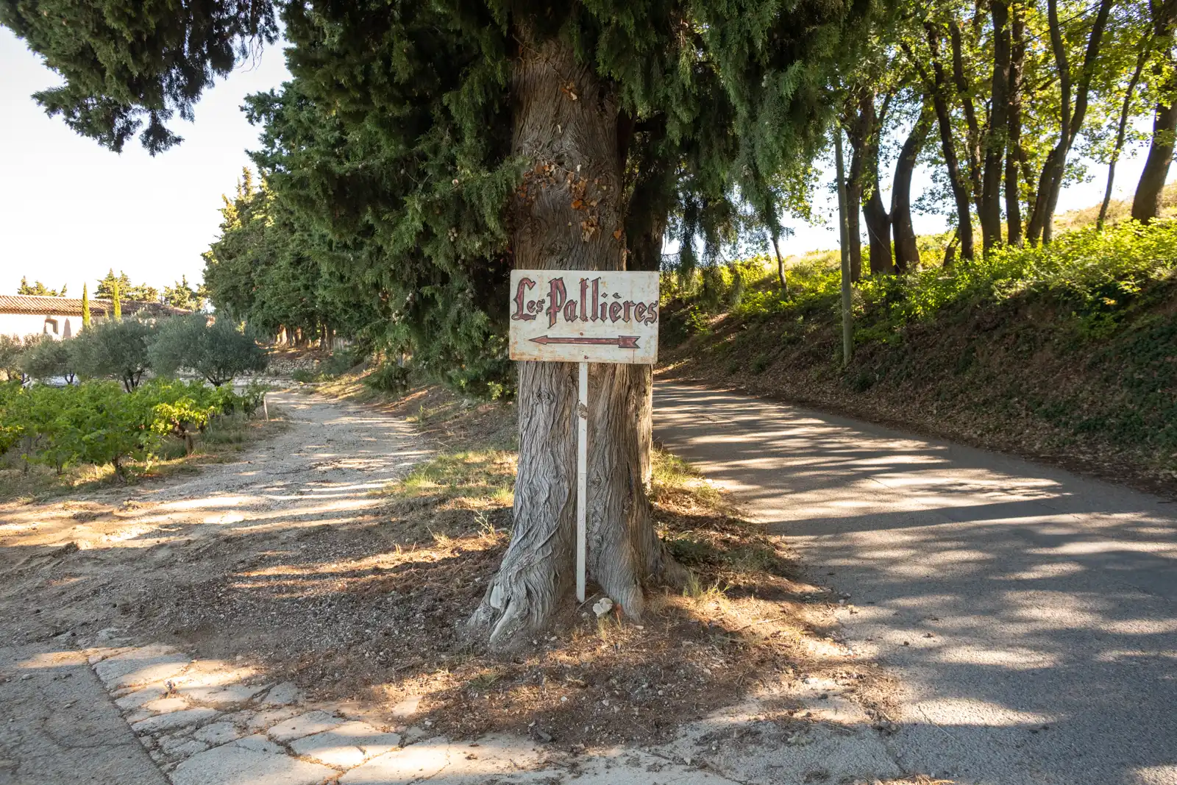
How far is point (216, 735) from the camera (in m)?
3.959
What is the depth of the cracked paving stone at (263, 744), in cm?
382.6
